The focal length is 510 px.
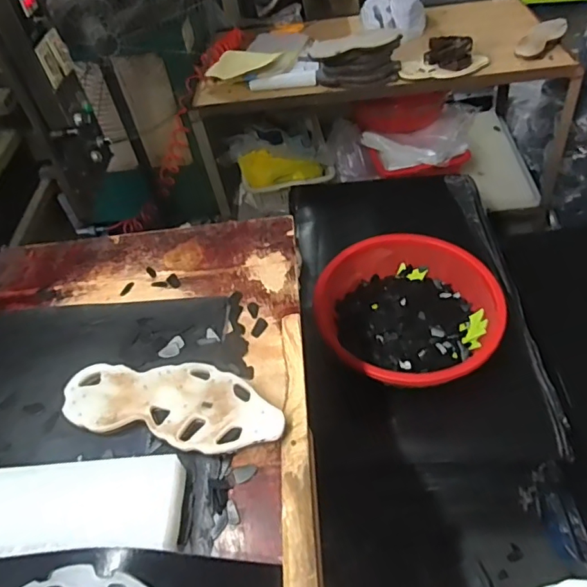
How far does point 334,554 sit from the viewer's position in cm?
131.3

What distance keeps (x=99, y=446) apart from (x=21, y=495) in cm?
9.0

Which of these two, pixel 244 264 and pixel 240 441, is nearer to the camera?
pixel 240 441

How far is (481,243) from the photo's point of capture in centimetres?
135.6

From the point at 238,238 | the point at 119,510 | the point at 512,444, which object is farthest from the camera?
the point at 512,444

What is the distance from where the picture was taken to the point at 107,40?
1.229 metres

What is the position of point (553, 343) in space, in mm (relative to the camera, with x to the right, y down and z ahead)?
(957, 176, 1880)

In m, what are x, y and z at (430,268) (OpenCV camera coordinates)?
(0.339, -0.066, 1.254)

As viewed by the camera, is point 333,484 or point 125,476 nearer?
point 125,476

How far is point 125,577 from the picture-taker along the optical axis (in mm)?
501

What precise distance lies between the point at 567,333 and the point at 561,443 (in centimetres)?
94.3

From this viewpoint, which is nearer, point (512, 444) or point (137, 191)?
point (512, 444)

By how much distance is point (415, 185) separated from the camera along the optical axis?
1528 mm

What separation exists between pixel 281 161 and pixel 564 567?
1.402 m

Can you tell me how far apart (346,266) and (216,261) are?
1.503 feet

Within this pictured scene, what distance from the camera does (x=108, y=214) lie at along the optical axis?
6.845 ft

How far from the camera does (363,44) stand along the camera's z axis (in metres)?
1.369

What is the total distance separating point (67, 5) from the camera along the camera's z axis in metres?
1.171

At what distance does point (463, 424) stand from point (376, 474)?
1.176 ft

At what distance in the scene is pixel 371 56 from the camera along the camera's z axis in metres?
1.402

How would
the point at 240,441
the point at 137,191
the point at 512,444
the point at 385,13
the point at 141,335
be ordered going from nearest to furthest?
1. the point at 240,441
2. the point at 141,335
3. the point at 512,444
4. the point at 385,13
5. the point at 137,191

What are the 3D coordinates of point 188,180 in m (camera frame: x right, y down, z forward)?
(-0.405, -0.440, 1.955)

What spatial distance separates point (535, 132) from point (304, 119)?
36.62 inches
